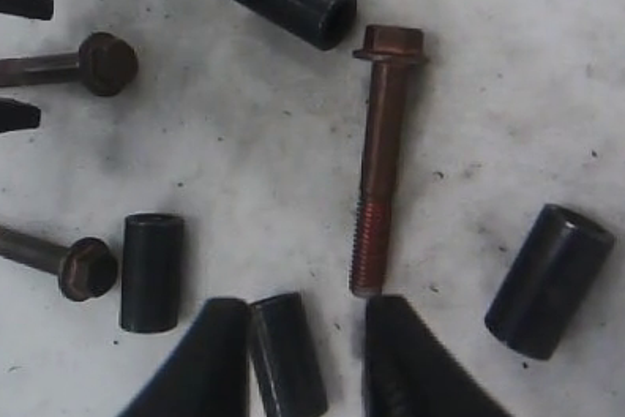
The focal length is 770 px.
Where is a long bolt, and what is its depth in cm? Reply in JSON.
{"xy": [384, 157], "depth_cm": 20.2}
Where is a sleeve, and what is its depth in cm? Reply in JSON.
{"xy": [288, 359], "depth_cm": 21.1}
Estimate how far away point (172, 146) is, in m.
0.242
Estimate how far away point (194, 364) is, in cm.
9.3
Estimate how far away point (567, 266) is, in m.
0.179
